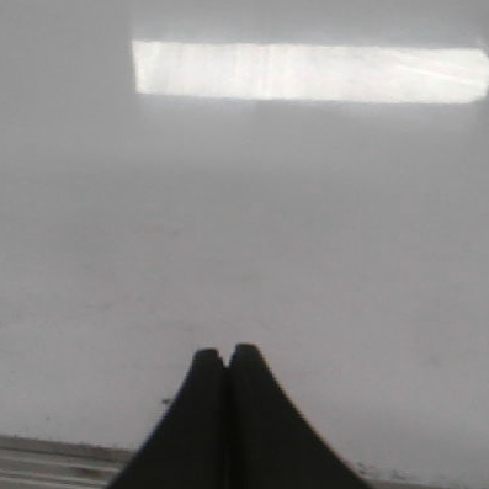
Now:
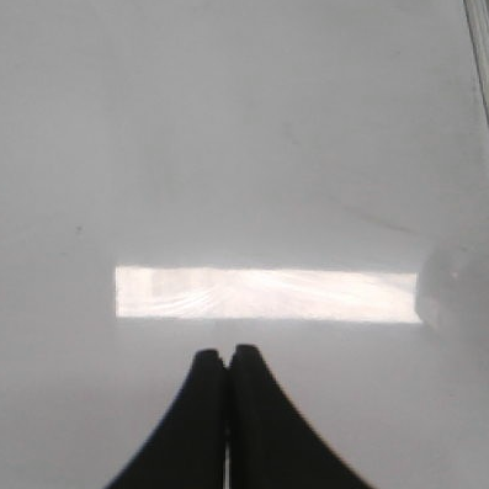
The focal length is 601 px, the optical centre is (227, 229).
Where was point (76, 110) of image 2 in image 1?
out of view
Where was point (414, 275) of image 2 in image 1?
out of view
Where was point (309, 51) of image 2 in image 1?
out of view
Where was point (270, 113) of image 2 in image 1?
out of view
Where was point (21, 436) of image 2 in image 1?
[23, 113]
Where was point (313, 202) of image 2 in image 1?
out of view
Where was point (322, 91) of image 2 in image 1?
out of view
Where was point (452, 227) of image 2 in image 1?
out of view
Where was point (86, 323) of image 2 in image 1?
out of view
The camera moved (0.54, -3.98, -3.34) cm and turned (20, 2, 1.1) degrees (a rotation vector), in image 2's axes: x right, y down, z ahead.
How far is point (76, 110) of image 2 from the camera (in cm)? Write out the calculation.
Match in image 1: out of view, so can't triangulate
Estimated depth: about 26.8 cm
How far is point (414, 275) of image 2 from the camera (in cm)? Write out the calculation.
Match in image 1: out of view, so can't triangulate
Estimated depth: about 22.3 cm
